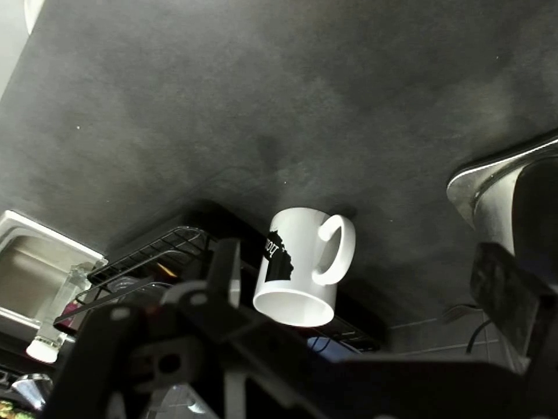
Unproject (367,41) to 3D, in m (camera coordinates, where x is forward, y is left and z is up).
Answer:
(0.313, -0.065, 0.123)

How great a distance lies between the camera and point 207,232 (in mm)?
474

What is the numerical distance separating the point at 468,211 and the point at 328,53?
0.704 feet

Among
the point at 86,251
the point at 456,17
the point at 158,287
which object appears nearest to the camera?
the point at 456,17

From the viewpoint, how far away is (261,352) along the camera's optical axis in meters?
0.086

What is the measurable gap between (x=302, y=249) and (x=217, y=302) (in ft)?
1.114

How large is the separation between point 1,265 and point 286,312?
830 millimetres

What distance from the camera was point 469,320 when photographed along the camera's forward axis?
0.590 metres

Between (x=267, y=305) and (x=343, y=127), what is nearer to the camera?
(x=343, y=127)

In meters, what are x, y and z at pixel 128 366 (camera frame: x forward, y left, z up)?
(0.092, 0.032, -0.034)

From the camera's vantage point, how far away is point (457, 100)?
340 mm

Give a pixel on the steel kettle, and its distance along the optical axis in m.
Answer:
(494, 203), 0.371 m

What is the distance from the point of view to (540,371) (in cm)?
8.2

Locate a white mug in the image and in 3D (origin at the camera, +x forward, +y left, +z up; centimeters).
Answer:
[302,249], at (44.9, -2.5, -4.3)

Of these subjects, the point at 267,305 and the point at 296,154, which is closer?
the point at 296,154

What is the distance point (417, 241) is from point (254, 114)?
0.806 feet

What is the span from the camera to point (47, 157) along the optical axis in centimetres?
49.3

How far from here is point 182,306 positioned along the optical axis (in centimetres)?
11.0

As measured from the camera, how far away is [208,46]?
338 millimetres
